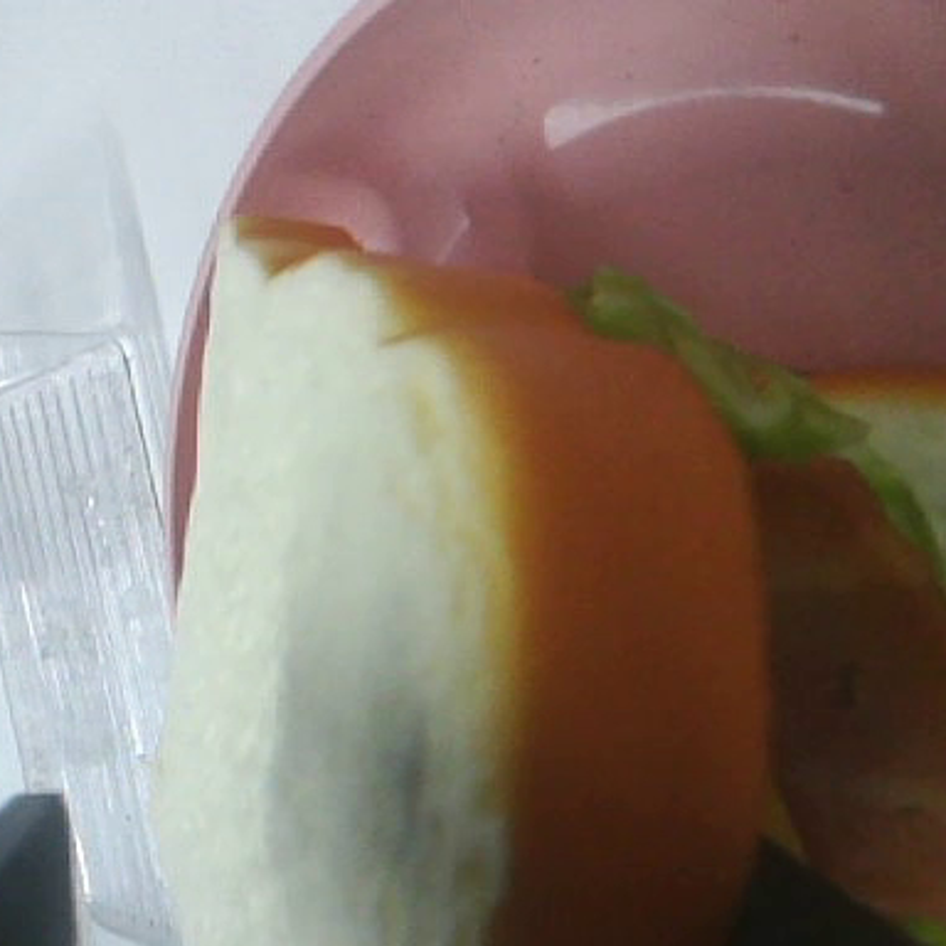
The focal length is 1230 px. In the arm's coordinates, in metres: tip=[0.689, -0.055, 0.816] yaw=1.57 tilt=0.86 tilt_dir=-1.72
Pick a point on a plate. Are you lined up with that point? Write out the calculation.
Plate: at (863, 183)
Going straight down, the gripper lands at: (321, 867)
Gap right in the picture ≈ 0.012 m
Gap up in the picture ≈ 0.066 m
Picture right, in the arm's axes = (cos(yaw), sin(yaw)) = (cos(1.57), sin(1.57)) = (0.001, 1.000)
Picture up, in the arm's axes = (-sin(yaw), cos(yaw)) = (-1.000, 0.001)
Move = gap right * picture right + gap up * picture up = 0.012 * (0.001, 1.000) + 0.066 * (-1.000, 0.001) = (-0.066, 0.012) m
New position = tip + move = (0.689, -0.055) + (-0.066, 0.012) = (0.623, -0.043) m
Length of the move = sqrt((-0.066)^2 + 0.012^2) = 0.067 m
Lined up (within 0.02 m)? 0.067 >= 0.02, so no
